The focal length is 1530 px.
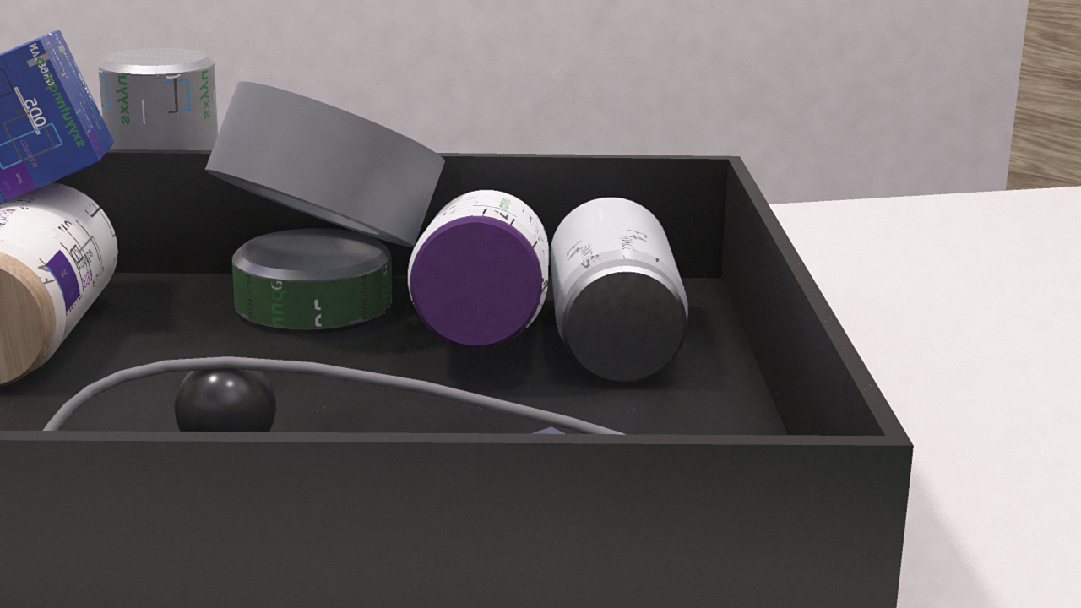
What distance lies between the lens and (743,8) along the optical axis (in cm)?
137.8

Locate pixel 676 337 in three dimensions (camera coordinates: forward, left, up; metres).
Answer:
(0.727, -0.065, -0.016)

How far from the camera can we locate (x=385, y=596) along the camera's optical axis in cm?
52.1

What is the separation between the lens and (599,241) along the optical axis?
75.0 cm

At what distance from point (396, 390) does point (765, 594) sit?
25.9 centimetres

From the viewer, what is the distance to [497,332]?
0.714 meters

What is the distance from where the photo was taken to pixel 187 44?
4.142ft

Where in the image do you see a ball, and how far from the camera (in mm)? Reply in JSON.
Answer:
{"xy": [225, 401], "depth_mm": 634}

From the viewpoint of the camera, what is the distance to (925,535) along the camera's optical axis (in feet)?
1.988

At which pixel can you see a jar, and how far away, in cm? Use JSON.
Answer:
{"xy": [617, 290], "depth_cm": 71.9}

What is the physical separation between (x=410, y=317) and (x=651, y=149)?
24.29 inches

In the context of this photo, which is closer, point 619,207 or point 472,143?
point 619,207

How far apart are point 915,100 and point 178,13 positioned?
2.248 ft

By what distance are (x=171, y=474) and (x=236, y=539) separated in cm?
3.2

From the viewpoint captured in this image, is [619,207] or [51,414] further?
[619,207]

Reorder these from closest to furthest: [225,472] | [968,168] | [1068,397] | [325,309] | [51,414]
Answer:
[225,472], [51,414], [1068,397], [325,309], [968,168]

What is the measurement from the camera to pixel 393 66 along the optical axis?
131.3 centimetres

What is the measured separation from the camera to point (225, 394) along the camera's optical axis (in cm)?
63.5

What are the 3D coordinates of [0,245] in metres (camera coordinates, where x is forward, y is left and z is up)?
(0.711, 0.252, 0.027)
